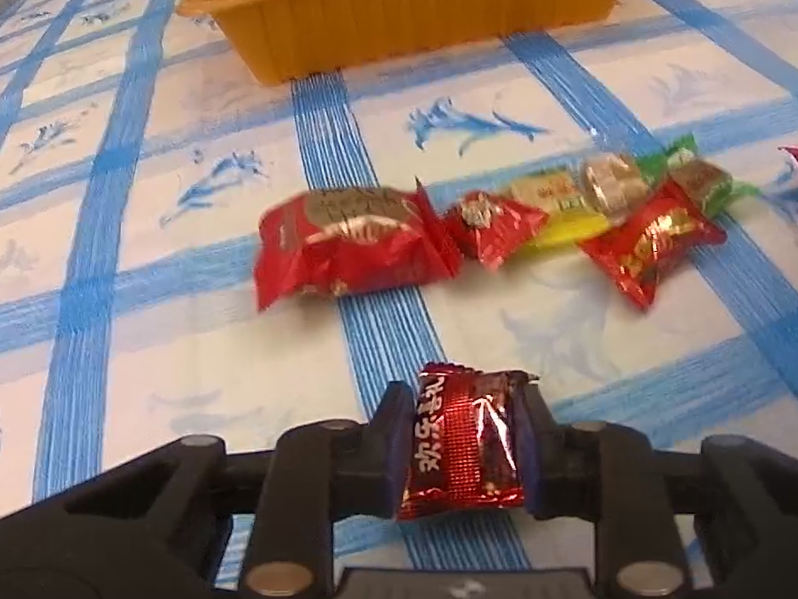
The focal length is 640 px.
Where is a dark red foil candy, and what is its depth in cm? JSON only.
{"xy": [462, 459], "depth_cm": 13.6}
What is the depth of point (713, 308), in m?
0.196
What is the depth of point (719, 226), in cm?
20.4
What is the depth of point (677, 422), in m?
0.167
